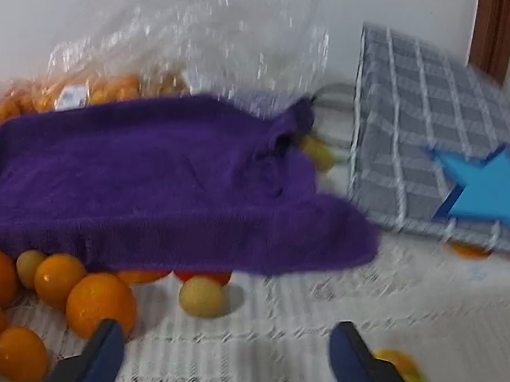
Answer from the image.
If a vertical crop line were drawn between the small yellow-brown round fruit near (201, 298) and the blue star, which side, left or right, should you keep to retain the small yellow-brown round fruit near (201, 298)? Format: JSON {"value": "left"}
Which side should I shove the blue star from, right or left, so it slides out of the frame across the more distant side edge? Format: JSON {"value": "right"}
